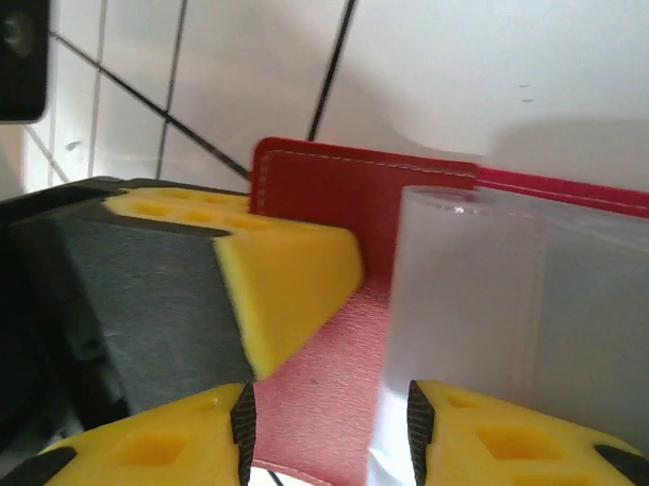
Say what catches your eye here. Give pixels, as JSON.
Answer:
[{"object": "clear plastic sleeve", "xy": [461, 308]}]

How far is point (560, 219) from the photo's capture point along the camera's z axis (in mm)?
84

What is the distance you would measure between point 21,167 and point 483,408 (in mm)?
526

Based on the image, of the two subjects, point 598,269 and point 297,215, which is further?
point 297,215

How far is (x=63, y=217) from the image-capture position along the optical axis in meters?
0.085

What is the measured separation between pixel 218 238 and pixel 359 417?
0.069 m

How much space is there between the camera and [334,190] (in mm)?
106

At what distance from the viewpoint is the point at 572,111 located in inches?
3.24

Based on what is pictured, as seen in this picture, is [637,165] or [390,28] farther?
[390,28]

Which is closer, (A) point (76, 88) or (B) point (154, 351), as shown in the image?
(B) point (154, 351)

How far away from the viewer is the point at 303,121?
13.6 centimetres

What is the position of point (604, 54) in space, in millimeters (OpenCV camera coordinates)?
(52, -35, 78)

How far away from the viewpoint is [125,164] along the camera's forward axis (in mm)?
244

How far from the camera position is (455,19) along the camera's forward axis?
98mm

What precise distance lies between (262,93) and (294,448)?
12.0 centimetres

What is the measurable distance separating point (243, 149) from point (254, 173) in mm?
57

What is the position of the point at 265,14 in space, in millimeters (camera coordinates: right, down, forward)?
(-20, -79, 145)

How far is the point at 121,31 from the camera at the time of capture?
0.232 m
